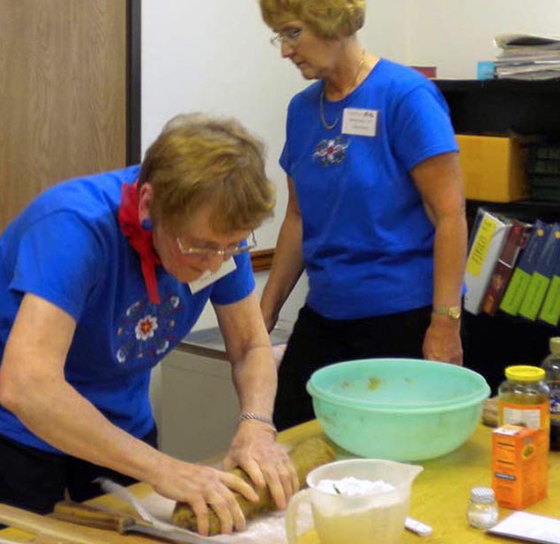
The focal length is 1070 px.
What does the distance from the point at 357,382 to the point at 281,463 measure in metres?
0.37

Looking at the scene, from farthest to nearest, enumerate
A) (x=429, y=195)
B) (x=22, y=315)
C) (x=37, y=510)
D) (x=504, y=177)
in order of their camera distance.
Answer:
(x=504, y=177)
(x=429, y=195)
(x=37, y=510)
(x=22, y=315)

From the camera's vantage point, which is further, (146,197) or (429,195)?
(429,195)

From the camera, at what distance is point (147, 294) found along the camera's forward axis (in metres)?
1.63

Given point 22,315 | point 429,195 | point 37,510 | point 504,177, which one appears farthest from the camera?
point 504,177

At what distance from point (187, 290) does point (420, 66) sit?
8.14 feet

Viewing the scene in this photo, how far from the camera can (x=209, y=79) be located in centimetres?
343

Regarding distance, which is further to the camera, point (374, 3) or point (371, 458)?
point (374, 3)

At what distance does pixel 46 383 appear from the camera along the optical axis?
1416mm

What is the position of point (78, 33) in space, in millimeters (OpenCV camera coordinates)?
(-569, -674, 3018)

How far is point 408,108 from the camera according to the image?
2.26 metres

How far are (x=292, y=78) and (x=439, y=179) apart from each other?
1.55m

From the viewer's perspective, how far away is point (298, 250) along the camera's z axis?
2549 mm

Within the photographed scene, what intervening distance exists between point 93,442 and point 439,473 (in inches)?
21.8

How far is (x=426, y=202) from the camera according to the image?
2314 mm

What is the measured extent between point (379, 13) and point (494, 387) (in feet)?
4.65

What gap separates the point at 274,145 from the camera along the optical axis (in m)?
3.68

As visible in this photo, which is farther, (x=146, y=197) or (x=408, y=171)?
(x=408, y=171)

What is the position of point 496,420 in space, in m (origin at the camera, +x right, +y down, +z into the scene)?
(0.38, 0.26, 1.89)

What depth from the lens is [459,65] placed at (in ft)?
12.6

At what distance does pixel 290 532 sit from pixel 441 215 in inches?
42.8

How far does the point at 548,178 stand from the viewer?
3379 mm

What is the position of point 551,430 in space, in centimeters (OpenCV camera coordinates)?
(45, 26, 176)
